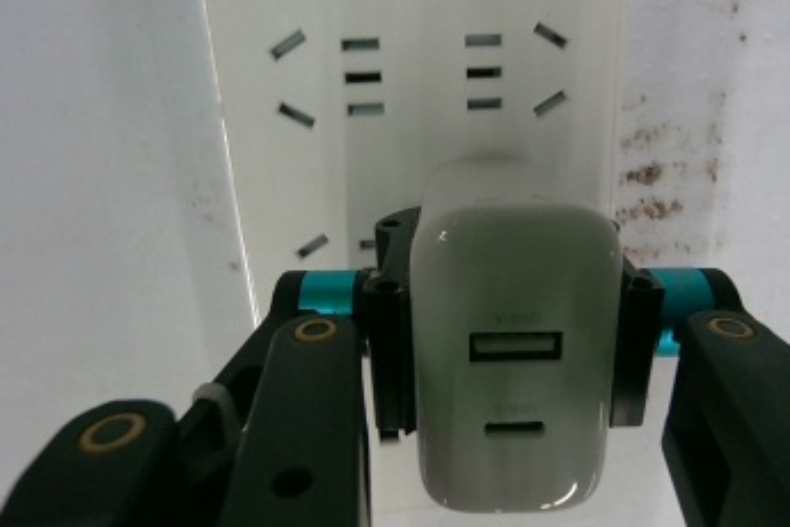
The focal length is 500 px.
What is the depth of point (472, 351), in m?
0.075
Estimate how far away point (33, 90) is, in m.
0.122
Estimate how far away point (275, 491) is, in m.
0.048
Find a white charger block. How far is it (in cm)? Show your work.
Position in the image: (516, 257)
Edge pixels: (415, 335), (614, 335)
Size in pixels = 614 - 415 = 199 px
True size ≈ 3.0 cm
Distance = focal length × true size / size in pixels = 500 × 3.0 / 199 = 7.5 cm
